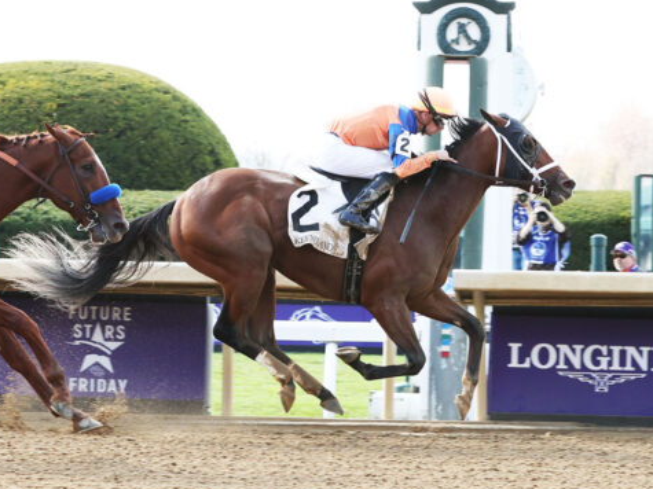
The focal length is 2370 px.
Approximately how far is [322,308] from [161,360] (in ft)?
38.5

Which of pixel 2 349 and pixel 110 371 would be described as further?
pixel 110 371

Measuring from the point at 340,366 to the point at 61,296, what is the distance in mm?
10919

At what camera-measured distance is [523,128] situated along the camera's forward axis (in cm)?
1300

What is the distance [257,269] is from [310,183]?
550 mm

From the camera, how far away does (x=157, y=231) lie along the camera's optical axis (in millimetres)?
13402

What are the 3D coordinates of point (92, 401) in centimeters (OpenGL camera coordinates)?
(-140, -94, -1416)

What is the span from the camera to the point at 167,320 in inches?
566

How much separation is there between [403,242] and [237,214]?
0.92 meters

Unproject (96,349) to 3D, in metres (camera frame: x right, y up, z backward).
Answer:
(-1.38, -0.63, -14.24)

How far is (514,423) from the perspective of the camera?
45.9 feet

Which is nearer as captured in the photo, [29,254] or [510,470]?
[510,470]

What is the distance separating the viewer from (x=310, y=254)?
12.7 metres

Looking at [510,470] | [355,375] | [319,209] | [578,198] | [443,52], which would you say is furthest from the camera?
[578,198]

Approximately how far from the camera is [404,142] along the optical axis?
12.6m

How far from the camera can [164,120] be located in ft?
78.0

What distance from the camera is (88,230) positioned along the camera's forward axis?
12.0 metres

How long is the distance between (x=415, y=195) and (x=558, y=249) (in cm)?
672

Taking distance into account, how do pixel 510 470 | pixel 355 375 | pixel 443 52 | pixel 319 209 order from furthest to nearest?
1. pixel 355 375
2. pixel 443 52
3. pixel 319 209
4. pixel 510 470

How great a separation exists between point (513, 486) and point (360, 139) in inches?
151

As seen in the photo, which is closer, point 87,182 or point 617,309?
point 87,182

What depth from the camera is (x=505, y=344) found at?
1438 centimetres

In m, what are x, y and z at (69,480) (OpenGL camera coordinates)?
(-1.00, -0.92, -9.20)
